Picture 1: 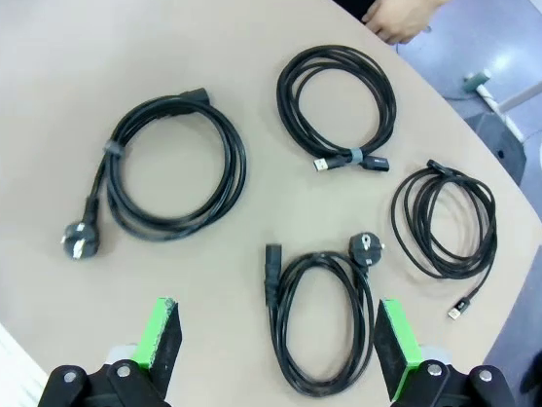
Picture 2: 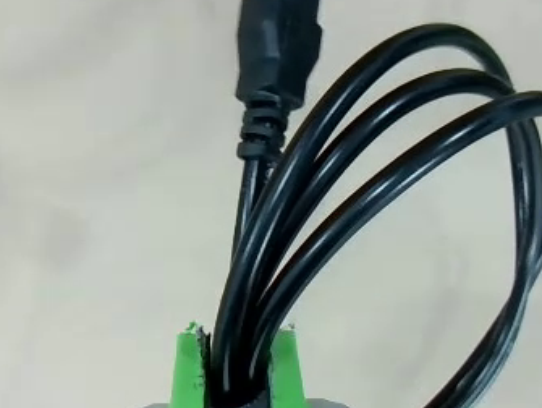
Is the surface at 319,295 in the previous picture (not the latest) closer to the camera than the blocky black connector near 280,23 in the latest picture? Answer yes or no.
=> no
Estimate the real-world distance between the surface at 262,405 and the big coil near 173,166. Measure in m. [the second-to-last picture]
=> about 0.275 m
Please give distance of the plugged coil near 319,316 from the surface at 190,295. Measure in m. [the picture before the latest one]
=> about 0.138 m
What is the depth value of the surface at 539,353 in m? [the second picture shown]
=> about 0.421 m
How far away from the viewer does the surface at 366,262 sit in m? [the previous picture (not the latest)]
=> about 0.351 m
